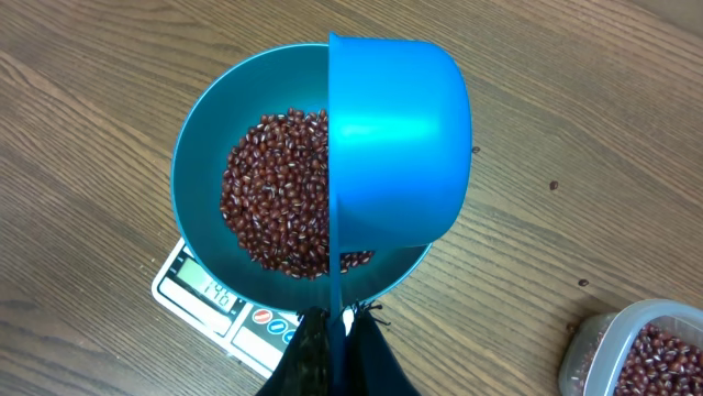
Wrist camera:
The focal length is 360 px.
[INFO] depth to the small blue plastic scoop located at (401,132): 9.6 cm
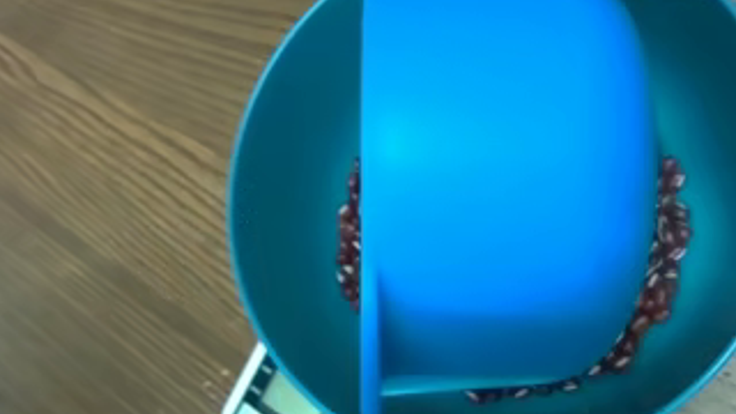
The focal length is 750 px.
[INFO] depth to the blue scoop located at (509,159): 9.5 cm
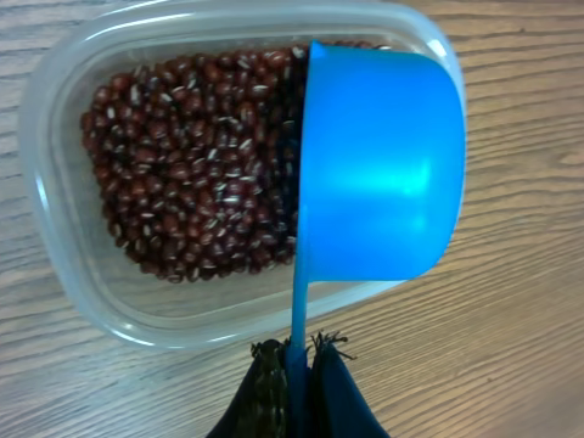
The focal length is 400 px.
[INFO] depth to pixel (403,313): 28.1 cm
